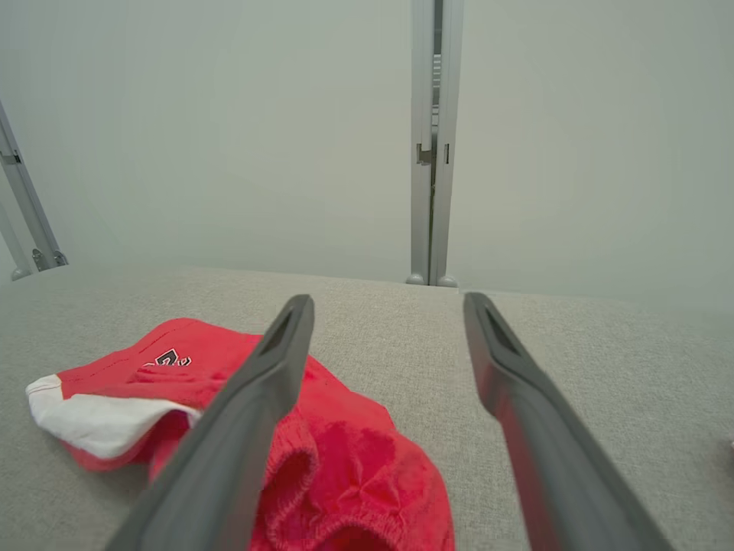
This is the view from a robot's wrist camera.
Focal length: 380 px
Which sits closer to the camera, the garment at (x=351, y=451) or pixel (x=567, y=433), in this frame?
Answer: Pixel (x=567, y=433).
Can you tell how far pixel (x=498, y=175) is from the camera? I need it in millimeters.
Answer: Approximately 654 millimetres.
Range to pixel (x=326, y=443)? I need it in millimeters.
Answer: It's about 207 millimetres away.
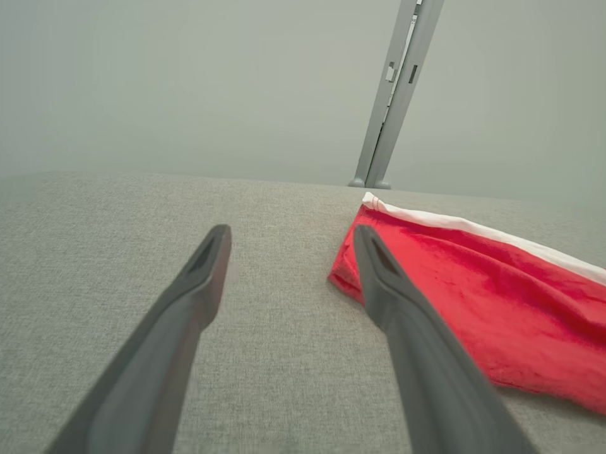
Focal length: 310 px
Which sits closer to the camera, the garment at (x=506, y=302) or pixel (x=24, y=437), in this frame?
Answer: Pixel (x=24, y=437).
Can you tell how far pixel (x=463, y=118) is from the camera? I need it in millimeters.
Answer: Approximately 678 millimetres.
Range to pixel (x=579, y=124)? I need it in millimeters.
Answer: It's about 710 millimetres away.
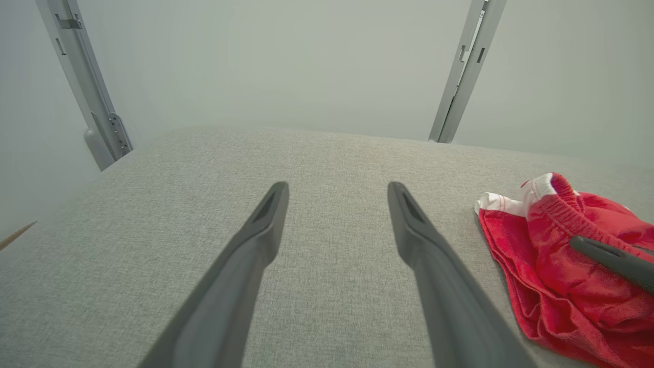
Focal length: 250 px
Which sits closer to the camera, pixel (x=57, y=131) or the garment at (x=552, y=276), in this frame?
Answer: The garment at (x=552, y=276).
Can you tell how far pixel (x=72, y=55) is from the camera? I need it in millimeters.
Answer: Approximately 615 millimetres.
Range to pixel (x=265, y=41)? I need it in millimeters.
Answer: It's about 619 millimetres away.
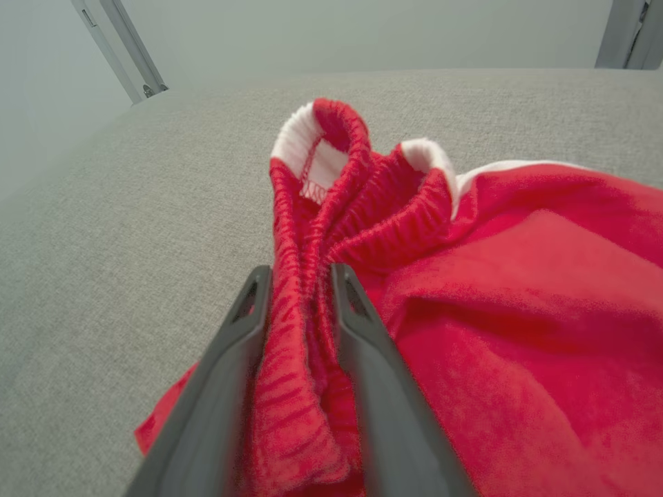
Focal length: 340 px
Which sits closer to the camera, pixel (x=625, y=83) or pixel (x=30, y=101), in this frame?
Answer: Pixel (x=625, y=83).
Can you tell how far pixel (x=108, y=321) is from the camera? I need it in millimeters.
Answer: Approximately 191 millimetres.
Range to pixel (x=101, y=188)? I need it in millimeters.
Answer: It's about 305 millimetres away.
